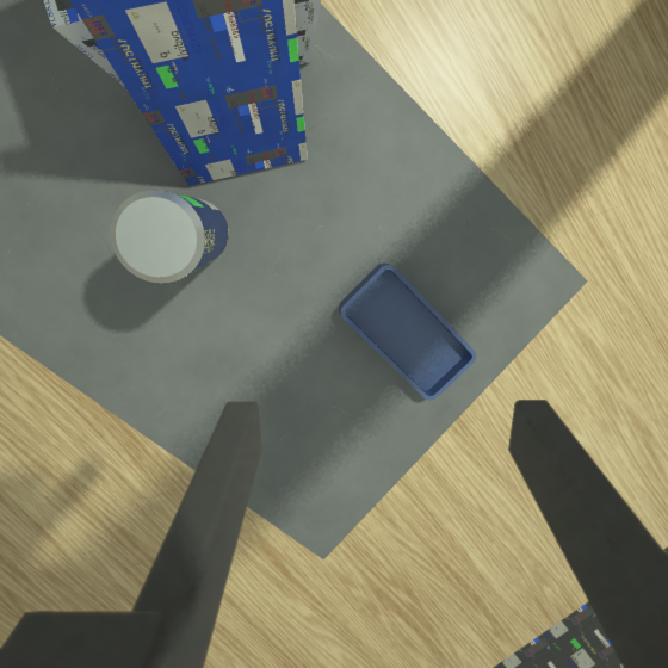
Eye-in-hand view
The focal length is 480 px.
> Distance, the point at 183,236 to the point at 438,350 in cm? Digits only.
26.0
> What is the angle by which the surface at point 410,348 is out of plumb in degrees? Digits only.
90
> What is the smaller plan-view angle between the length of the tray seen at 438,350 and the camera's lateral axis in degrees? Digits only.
45
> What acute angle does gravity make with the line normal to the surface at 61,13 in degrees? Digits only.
0
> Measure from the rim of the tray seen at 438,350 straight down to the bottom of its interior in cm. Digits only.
1.5
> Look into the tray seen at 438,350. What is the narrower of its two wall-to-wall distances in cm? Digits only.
5.5
